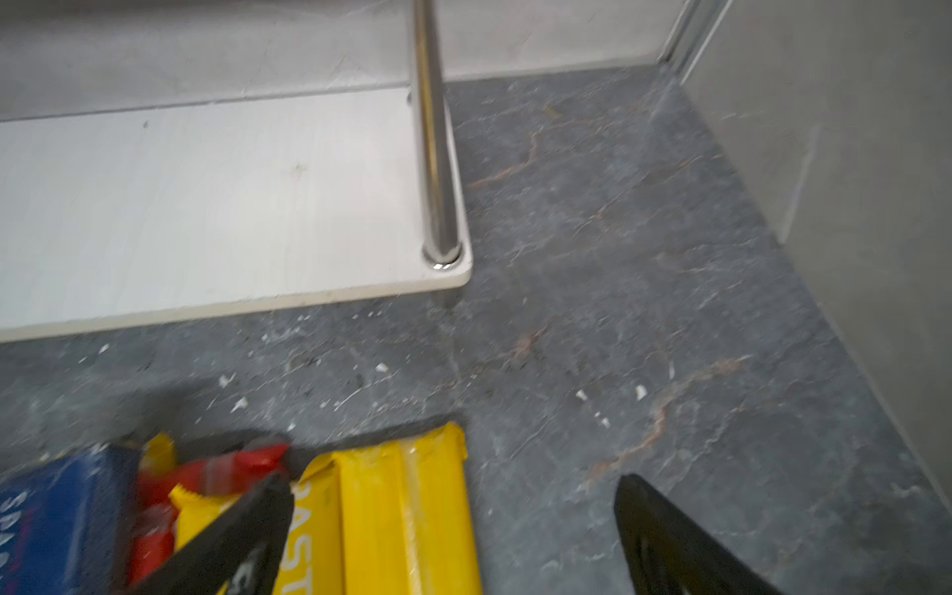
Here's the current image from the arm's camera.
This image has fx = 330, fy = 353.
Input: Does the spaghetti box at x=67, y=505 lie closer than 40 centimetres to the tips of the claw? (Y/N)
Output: Y
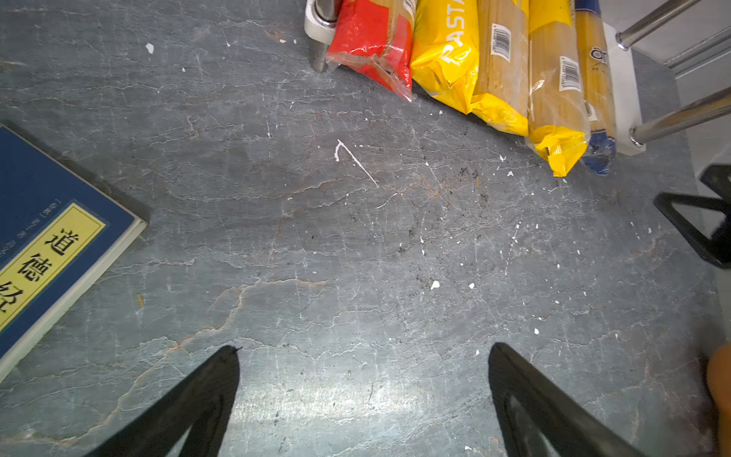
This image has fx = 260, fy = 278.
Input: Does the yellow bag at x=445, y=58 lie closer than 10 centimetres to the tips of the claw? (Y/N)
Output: N
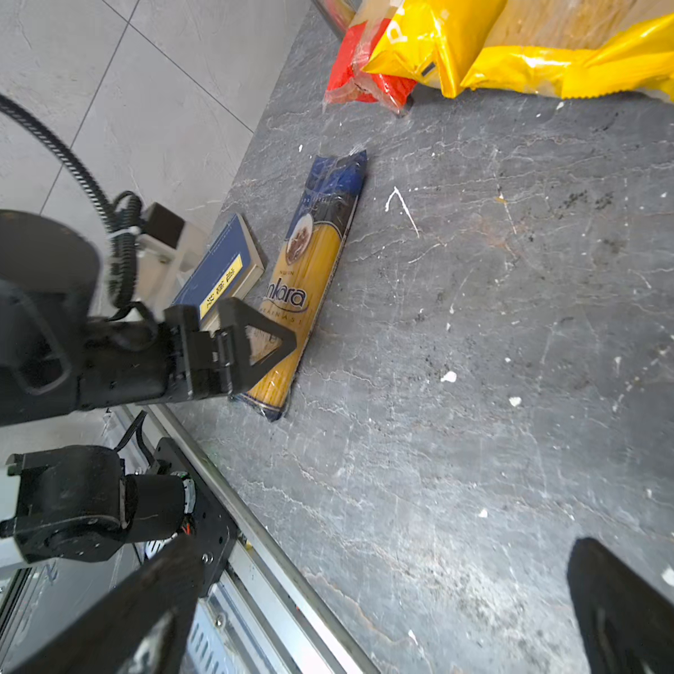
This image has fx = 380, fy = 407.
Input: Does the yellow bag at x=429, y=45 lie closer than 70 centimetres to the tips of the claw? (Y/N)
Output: Y
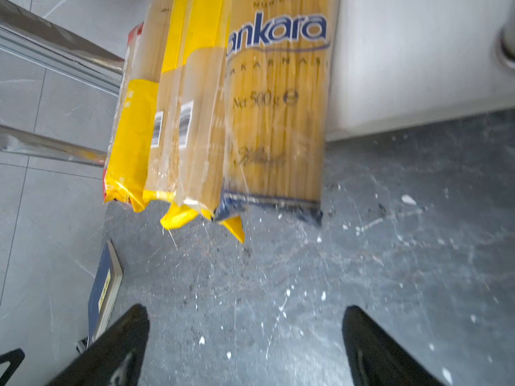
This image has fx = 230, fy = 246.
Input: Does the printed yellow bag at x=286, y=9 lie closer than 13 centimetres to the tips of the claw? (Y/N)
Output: N
